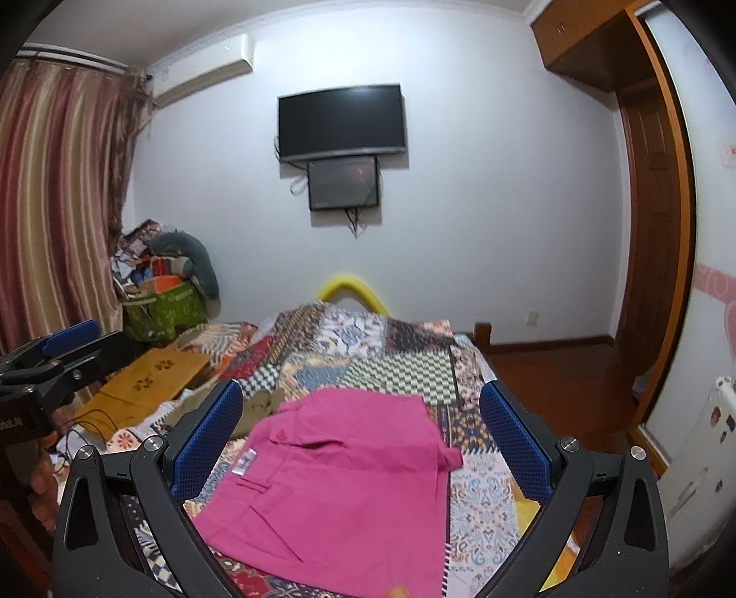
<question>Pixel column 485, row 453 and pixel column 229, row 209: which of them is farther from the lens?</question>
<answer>Pixel column 229, row 209</answer>
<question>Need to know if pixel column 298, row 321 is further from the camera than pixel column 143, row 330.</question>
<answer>No</answer>
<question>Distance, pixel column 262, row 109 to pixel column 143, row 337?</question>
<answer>~1.62 m</answer>
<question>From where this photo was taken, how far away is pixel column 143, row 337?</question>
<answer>~1.42 m</answer>
